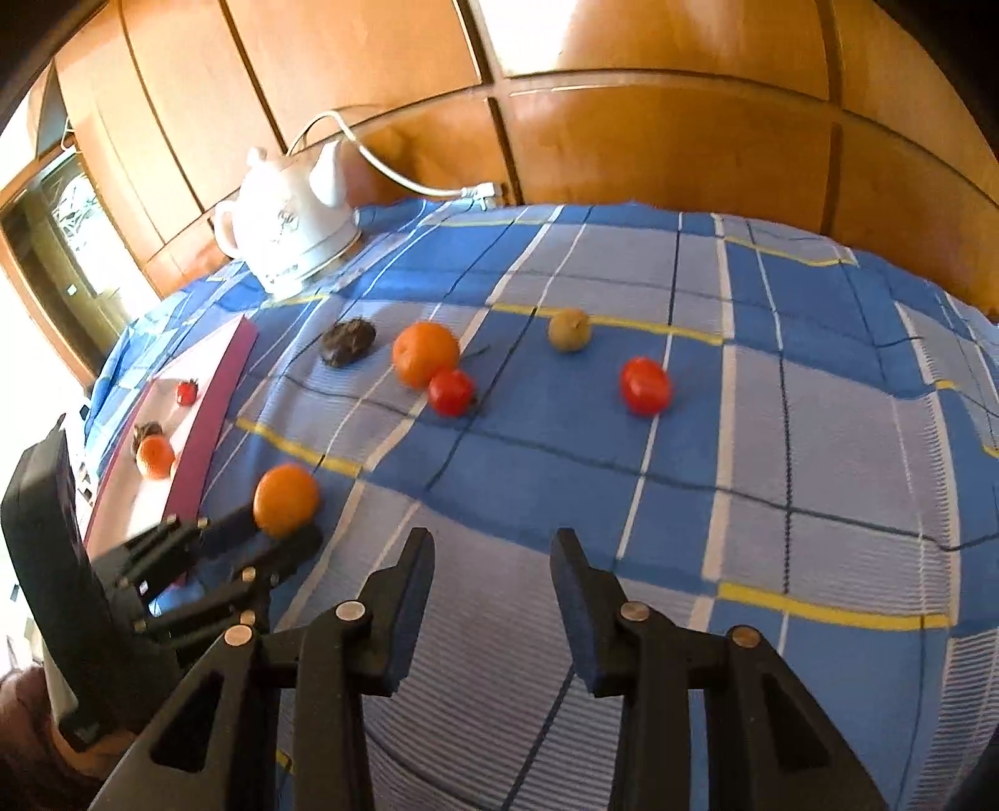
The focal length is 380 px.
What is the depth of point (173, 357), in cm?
40.2
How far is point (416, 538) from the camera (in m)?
0.107
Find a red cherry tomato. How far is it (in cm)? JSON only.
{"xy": [647, 390], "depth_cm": 17.6}
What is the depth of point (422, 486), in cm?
18.9
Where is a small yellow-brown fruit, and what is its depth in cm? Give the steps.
Location: (570, 325)
Opposite edges: (547, 330), (590, 330)
Apparent size = 590 - 547 = 43 px
Real size ≈ 2.6 cm
Depth = focal length × real size / apparent size = 380 × 2.6 / 43 = 23.0 cm
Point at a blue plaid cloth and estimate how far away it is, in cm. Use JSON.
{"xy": [810, 494], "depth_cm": 13.6}
